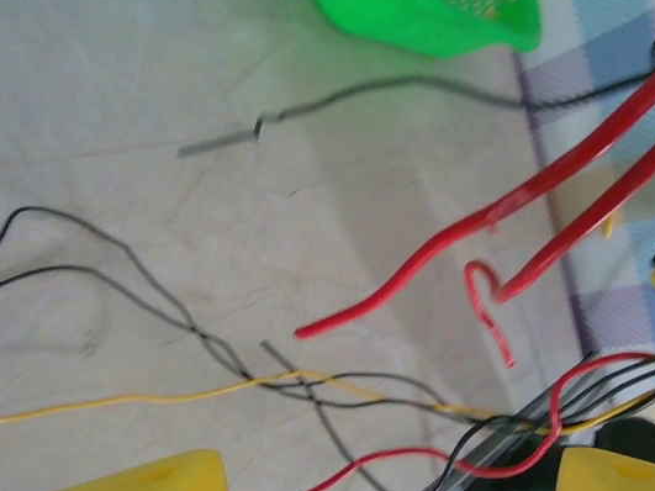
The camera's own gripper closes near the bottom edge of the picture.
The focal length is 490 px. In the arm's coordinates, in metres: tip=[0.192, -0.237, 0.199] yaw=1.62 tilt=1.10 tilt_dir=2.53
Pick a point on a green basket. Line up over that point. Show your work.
Green basket: pixel (426, 24)
Spot straight below the gripper: (63, 465)
Gap right in the picture ≈ 0.157 m
Gap up in the picture ≈ 0.311 m
Picture right, in the arm's axes = (cos(yaw), sin(yaw)) = (cos(1.62), sin(1.62)) = (-0.049, 0.999)
Picture up, in the arm's axes = (-sin(yaw), cos(yaw)) = (-0.999, -0.049)
Move = gap right × picture right + gap up × picture up = 0.157 × (-0.049, 0.999) + 0.311 × (-0.999, -0.049) = (-0.318, 0.142) m
Target = tip + move = (0.192, -0.237) + (-0.318, 0.142) = (-0.126, -0.095) m
Length of the move = √((-0.318)² + 0.142²) = 0.348 m
Lined up before moving (within 0.02 m)? 0.348 ≥ 0.02, so no
